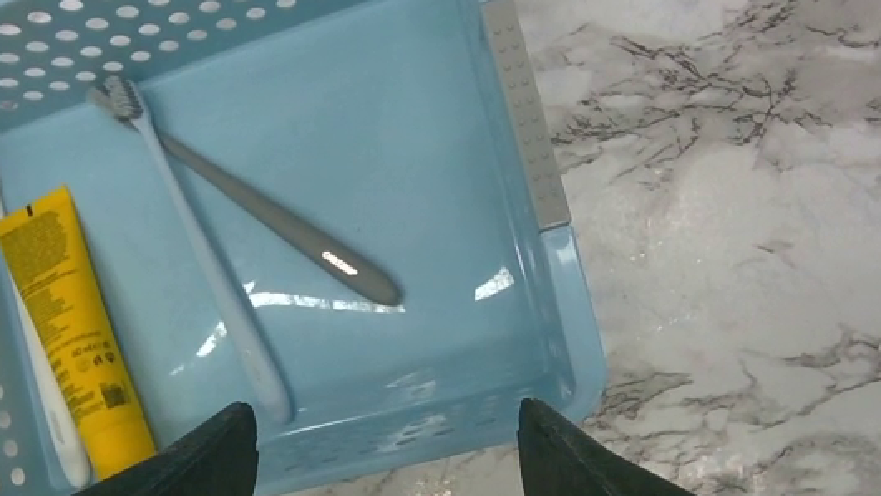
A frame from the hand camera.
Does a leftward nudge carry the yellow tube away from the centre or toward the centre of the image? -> Away from the centre
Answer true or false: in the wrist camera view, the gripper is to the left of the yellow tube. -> False
